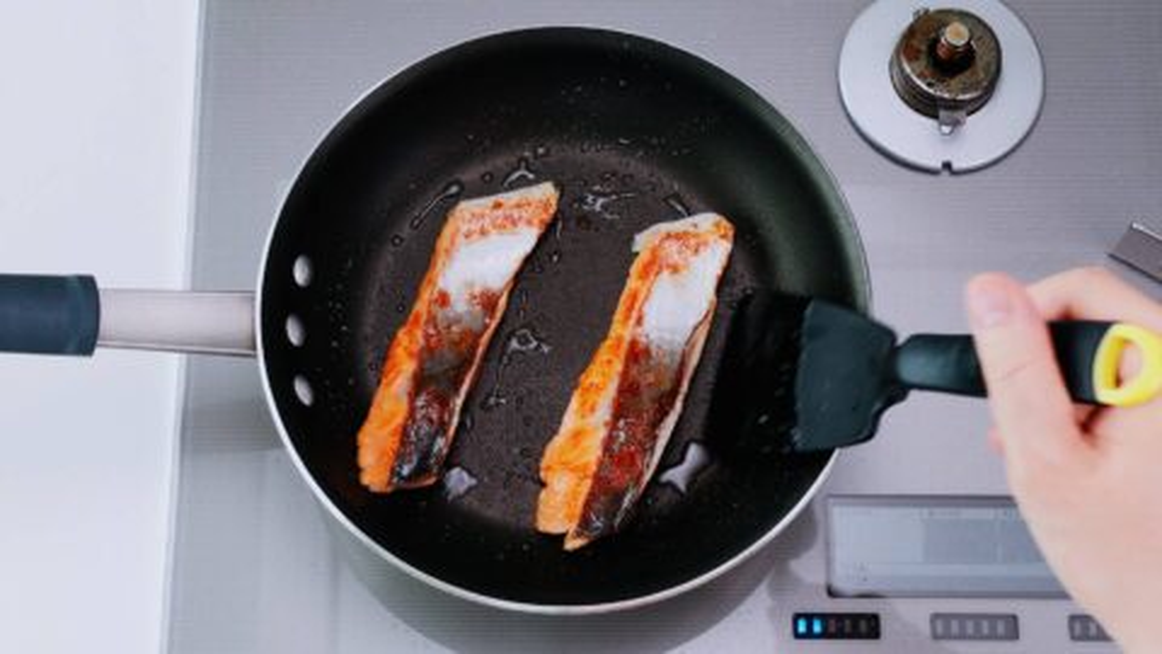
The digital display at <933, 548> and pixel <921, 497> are 23 millimeters apart.
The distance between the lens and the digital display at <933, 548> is 820 millimeters.
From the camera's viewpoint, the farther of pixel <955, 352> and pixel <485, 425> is pixel <485, 425>.
